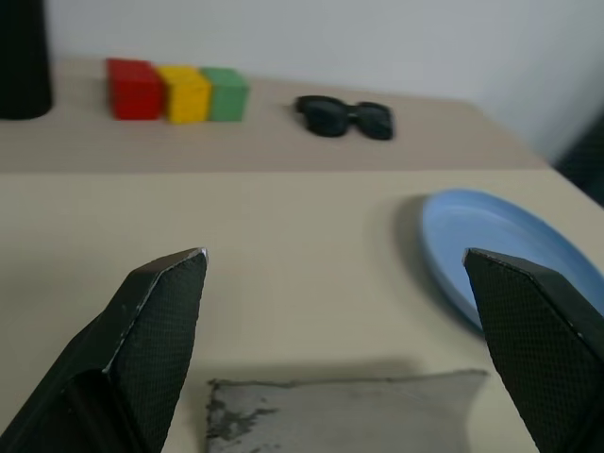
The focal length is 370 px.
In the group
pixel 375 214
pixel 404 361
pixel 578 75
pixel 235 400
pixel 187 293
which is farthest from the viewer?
pixel 578 75

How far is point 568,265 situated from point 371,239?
8.34 inches

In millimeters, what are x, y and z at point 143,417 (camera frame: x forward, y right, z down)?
(66, -28, 33)

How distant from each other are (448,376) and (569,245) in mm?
236

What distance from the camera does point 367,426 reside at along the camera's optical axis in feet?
0.678

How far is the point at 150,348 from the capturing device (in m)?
0.068

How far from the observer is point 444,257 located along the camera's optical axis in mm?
327

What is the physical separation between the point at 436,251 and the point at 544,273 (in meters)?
0.257

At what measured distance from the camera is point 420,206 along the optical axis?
15.30 inches

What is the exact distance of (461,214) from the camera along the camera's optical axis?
0.390 m

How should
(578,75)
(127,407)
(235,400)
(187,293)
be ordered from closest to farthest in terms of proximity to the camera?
(127,407) < (187,293) < (235,400) < (578,75)

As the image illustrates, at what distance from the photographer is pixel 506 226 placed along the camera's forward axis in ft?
1.320

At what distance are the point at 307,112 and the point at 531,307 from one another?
0.399 meters

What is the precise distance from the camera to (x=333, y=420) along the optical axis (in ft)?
0.664

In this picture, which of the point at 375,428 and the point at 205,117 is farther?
the point at 205,117

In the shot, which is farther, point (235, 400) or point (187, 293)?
point (235, 400)

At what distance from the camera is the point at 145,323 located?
2.65 inches

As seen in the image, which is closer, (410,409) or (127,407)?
(127,407)

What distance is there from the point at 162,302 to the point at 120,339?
1.4cm

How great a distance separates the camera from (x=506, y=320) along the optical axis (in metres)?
0.083

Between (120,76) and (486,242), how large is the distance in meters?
0.375

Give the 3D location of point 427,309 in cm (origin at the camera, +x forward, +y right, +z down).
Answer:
(28.9, 9.6, 6.0)

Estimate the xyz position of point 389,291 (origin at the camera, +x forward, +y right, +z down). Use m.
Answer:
(0.289, 0.067, 0.046)
